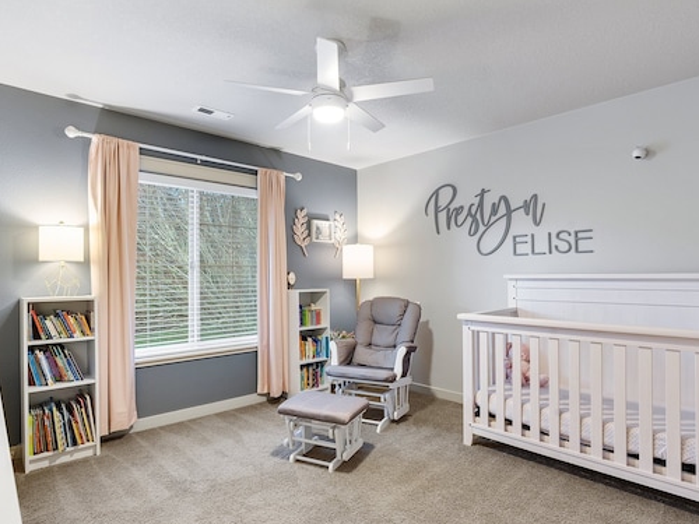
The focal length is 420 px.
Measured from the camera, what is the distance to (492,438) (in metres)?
2.85

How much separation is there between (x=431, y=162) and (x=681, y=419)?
2926 millimetres

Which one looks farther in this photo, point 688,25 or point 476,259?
point 476,259

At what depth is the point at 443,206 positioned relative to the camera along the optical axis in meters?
4.24

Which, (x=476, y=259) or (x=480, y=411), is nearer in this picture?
(x=480, y=411)

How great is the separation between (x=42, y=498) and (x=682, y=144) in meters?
4.54

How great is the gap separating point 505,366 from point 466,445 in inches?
25.4

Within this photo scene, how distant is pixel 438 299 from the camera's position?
4279mm

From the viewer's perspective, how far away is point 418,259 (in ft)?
14.6

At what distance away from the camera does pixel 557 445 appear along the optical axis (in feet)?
8.35

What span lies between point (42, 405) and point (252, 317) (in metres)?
1.80

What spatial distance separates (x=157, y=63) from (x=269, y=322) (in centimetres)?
234

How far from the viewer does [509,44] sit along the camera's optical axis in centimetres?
239

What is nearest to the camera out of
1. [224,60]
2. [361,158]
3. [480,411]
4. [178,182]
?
[224,60]

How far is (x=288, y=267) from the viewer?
14.3 feet

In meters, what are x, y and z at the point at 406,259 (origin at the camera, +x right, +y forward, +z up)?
(0.61, 4.57, 0.02)

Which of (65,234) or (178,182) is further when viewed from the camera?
(178,182)

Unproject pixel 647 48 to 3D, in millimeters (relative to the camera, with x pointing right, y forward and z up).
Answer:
(1698, 2476, 1216)

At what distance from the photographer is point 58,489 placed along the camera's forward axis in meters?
2.33

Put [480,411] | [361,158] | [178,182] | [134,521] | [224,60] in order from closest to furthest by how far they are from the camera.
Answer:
[134,521], [224,60], [480,411], [178,182], [361,158]

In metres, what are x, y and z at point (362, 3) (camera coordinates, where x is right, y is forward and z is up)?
(0.06, 1.99, 1.21)

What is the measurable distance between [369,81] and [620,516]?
282 cm

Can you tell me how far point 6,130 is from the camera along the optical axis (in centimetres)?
273
